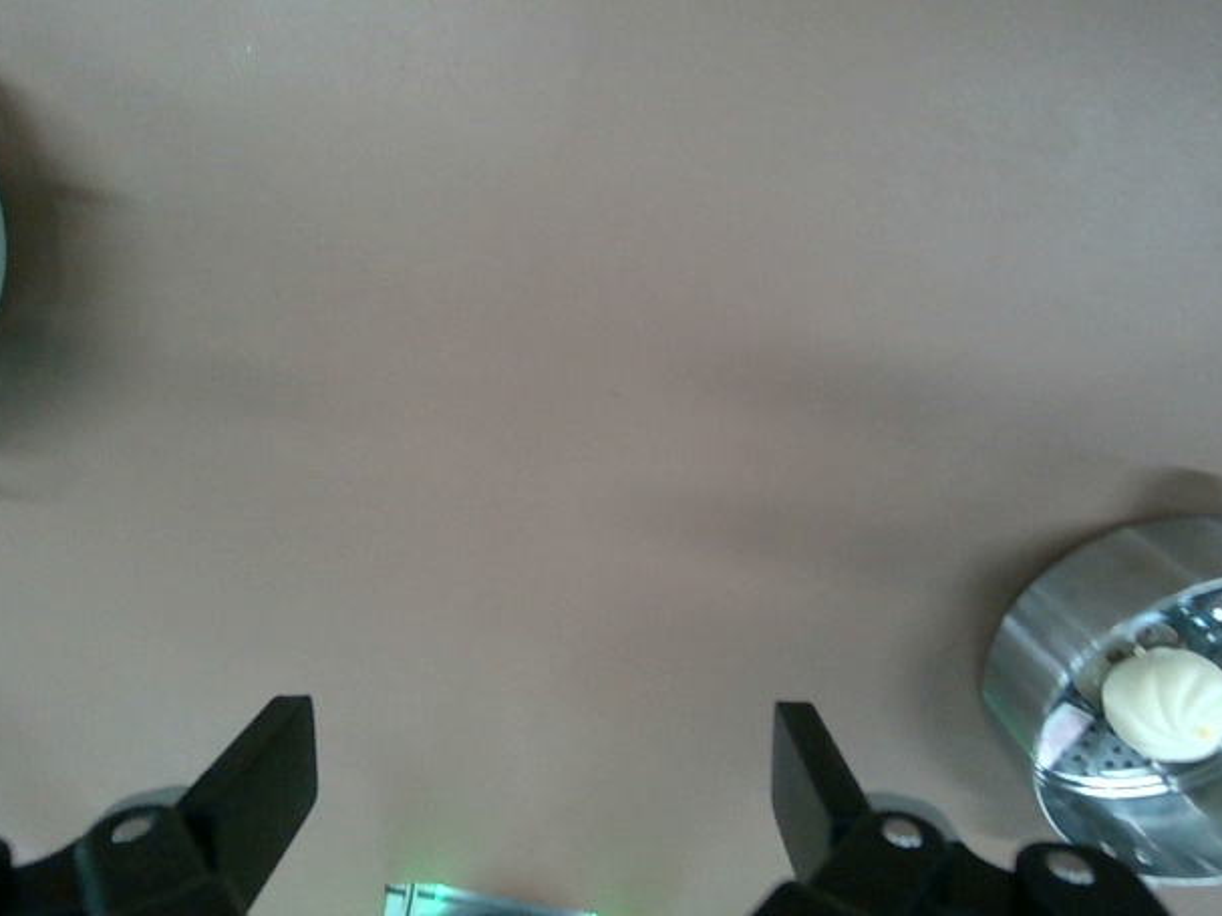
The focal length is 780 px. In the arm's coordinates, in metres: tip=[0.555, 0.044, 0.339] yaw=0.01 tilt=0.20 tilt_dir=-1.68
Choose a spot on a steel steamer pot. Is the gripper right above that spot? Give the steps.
Steel steamer pot: pixel (1080, 645)
Going straight down, the gripper lands at: (592, 362)
Gap right in the picture ≈ 0.294 m
Gap up in the picture ≈ -0.159 m
Picture right, in the arm's axes = (cos(yaw), sin(yaw)) = (cos(0.01), sin(0.01)) = (1.000, 0.010)
Picture up, in the arm's axes = (-sin(yaw), cos(yaw)) = (-0.010, 1.000)
Move = gap right * picture right + gap up * picture up = 0.294 * (1.000, 0.010) + (-0.159) * (-0.010, 1.000) = (0.296, -0.156) m
Target = tip + move = (0.555, 0.044) + (0.296, -0.156) = (0.851, -0.112) m
Length of the move = sqrt(0.296^2 + (-0.156)^2) = 0.335 m
Lined up (within 0.02 m)? 0.335 >= 0.02, so no
